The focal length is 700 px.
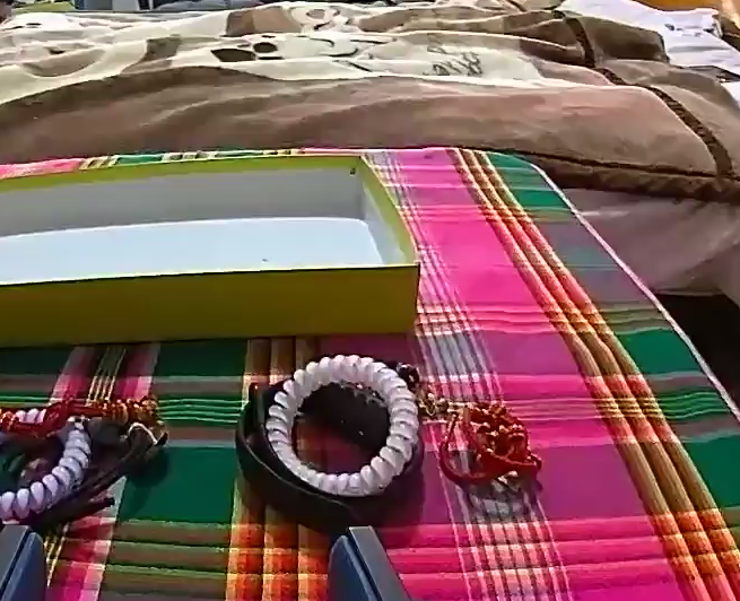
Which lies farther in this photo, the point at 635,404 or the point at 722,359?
the point at 722,359

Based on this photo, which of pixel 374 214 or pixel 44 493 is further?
pixel 374 214

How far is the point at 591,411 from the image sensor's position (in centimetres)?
27.0

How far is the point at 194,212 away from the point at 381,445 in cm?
23.1

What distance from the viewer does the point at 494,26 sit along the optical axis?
1.42 metres

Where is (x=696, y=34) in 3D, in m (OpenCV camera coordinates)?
(0.845, -0.654, 1.506)

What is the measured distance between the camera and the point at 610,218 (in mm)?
851

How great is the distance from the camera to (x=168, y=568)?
187 millimetres

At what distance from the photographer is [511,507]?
8.77 inches

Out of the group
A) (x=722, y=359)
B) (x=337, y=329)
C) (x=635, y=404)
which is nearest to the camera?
(x=635, y=404)

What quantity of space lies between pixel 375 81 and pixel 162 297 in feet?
2.69

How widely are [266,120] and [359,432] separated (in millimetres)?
678

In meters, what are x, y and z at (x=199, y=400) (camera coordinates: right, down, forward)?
(-0.065, 0.038, 0.259)

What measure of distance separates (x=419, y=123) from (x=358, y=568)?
2.692 feet

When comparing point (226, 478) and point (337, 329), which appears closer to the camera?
point (226, 478)

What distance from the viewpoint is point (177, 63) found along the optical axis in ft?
3.48

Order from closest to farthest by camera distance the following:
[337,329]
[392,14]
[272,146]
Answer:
[337,329], [272,146], [392,14]

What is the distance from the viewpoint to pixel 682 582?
19.6 cm

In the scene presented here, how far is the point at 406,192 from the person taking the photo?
0.46 metres

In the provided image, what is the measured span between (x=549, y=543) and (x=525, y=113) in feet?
2.60

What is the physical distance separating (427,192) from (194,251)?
0.17m

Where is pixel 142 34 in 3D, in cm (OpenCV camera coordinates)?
(-45.2, -57.9, 135.6)

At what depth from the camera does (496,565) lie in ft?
0.66
